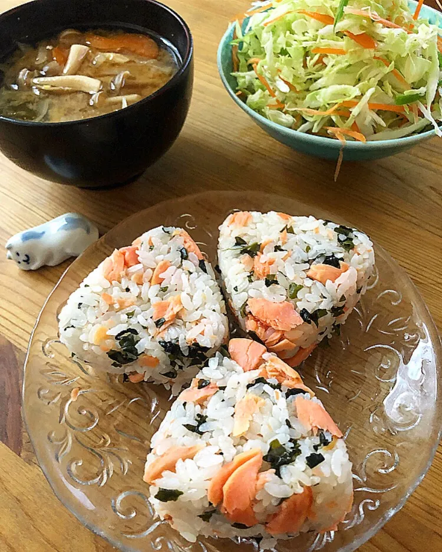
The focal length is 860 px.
Measured across, the ceramic cat figurine comes to 22 mm.
Measured across, the shredded carrot at (375, 106) comes to 4 mm.
Measured across, the wakame seaweed piece at (281, 454) comes to 11 mm.
The longest side of the ceramic cat figurine is approximately 48 mm.
